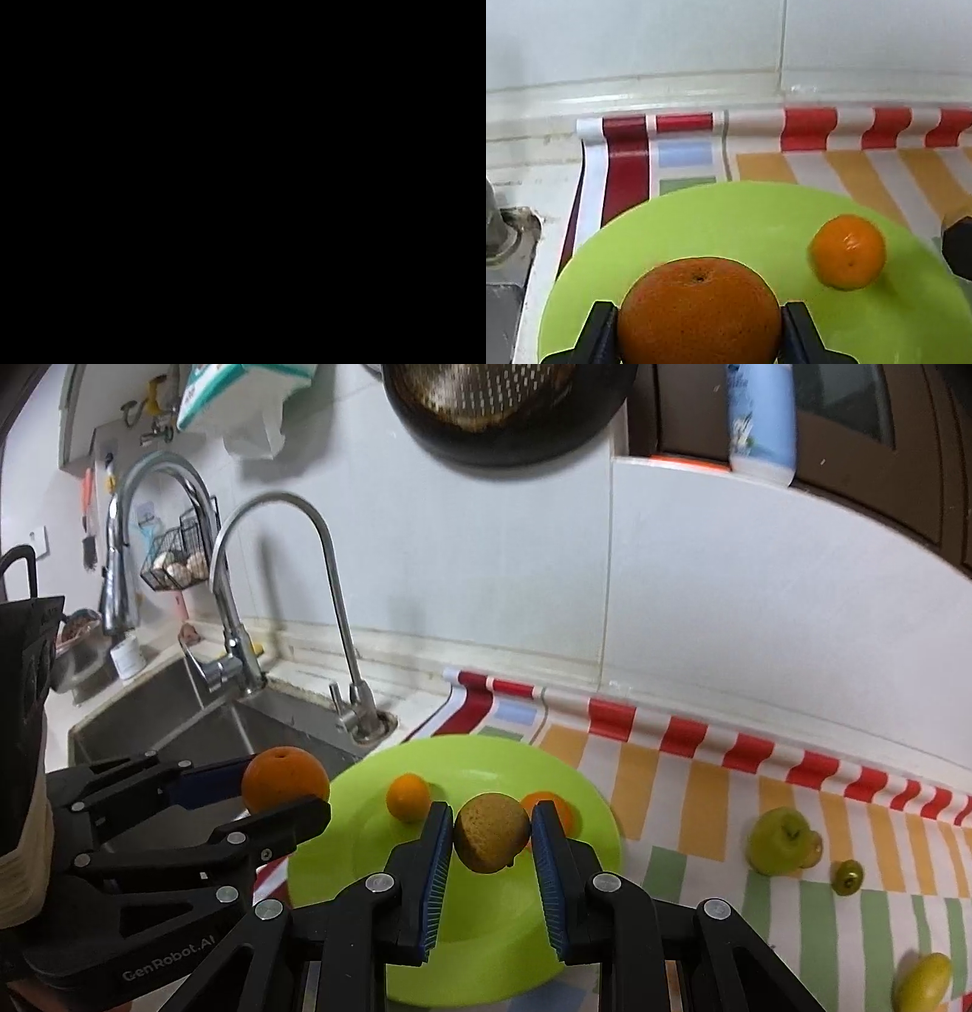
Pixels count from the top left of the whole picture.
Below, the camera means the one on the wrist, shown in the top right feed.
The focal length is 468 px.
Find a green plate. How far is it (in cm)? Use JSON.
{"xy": [916, 361], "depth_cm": 20.2}
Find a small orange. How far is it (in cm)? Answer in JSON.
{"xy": [845, 252], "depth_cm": 23.3}
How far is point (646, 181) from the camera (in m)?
0.342
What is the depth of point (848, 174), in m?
0.345
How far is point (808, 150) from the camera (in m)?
0.368
